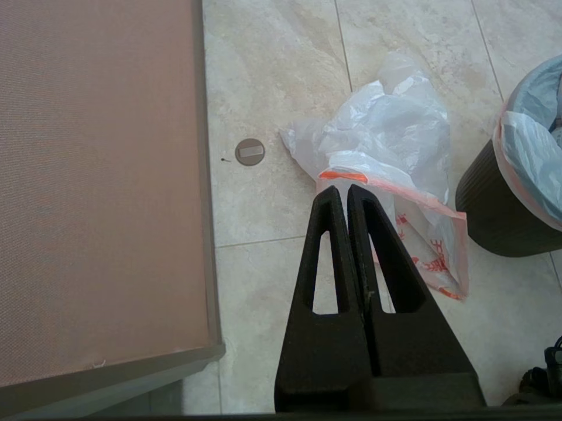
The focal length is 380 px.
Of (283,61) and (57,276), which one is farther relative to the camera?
(283,61)

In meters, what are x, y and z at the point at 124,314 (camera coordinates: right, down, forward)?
(-0.158, 0.107, 0.402)

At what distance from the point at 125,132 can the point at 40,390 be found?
269 millimetres

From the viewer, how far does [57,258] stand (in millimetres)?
326

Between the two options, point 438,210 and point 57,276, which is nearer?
point 57,276

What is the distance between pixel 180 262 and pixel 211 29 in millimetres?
557

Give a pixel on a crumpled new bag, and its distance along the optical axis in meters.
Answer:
(389,151), 0.468 meters

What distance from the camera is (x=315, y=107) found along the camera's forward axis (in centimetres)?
77.1

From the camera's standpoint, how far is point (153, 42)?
1.826ft

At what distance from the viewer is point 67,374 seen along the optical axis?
1.046 ft

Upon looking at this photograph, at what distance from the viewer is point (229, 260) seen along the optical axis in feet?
2.210

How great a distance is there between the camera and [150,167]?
487mm

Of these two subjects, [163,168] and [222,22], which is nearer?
[163,168]

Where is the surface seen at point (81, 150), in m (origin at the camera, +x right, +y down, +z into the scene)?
(-0.186, -0.056, 0.374)

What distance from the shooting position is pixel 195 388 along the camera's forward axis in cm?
63.3

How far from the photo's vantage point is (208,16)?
852 mm

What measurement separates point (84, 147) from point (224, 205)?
0.343 m

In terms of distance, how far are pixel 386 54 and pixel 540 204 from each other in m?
0.520
